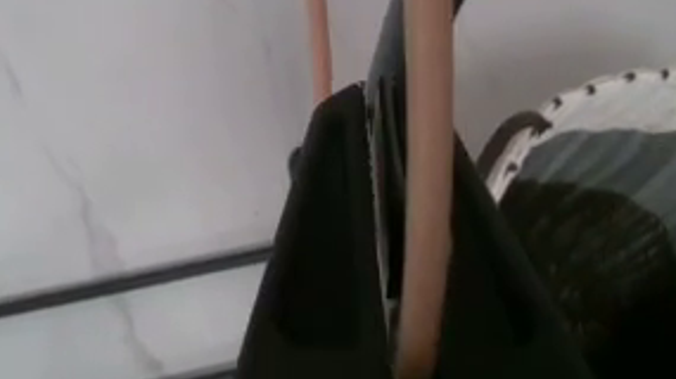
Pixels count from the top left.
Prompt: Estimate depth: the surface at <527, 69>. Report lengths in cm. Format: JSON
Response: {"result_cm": 111.0}

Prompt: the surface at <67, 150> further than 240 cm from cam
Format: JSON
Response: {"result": false}

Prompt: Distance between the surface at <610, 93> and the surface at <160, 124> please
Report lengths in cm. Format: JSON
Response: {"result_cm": 63.1}

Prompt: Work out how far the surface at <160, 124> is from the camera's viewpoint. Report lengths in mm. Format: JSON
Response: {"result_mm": 1061}

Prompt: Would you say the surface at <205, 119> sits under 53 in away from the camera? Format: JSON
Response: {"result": true}

